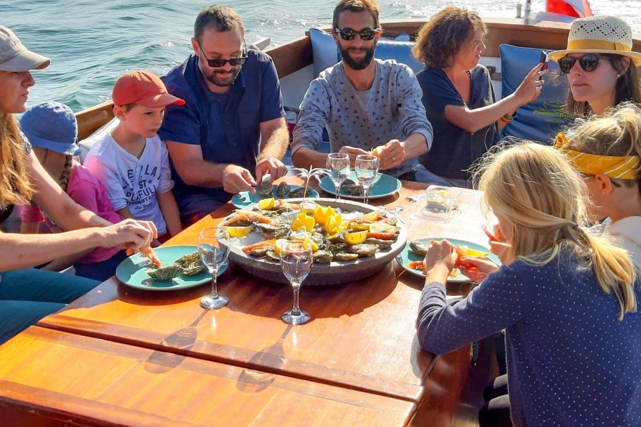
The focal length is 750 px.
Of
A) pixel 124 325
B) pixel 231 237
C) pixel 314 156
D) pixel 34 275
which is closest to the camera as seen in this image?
pixel 124 325

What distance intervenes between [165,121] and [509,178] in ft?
5.64

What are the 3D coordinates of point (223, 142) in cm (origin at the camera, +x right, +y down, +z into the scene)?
(-39, -29, 303)

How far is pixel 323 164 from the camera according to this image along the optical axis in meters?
2.81

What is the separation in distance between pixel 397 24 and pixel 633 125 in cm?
335

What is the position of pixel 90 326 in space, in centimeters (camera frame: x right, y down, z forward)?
(-49, 24, 161)

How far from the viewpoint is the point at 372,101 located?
127 inches

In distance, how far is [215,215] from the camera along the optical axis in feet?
7.50

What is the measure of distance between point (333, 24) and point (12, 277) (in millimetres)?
1623

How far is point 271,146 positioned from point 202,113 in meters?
0.30

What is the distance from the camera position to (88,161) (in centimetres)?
263

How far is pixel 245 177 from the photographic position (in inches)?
94.1

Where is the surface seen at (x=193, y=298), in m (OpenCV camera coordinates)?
(-0.29, 0.19, 1.75)

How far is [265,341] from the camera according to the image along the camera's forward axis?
1.55 m

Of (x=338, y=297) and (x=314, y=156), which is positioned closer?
(x=338, y=297)

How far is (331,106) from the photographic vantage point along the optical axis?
3237 millimetres

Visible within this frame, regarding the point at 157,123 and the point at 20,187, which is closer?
the point at 20,187

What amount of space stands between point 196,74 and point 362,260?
1476 millimetres

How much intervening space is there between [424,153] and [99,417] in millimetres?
2184

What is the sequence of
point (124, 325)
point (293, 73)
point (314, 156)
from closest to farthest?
1. point (124, 325)
2. point (314, 156)
3. point (293, 73)

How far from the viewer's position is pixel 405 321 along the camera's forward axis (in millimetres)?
1650

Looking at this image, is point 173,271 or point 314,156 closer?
point 173,271

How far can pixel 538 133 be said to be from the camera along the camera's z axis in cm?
411
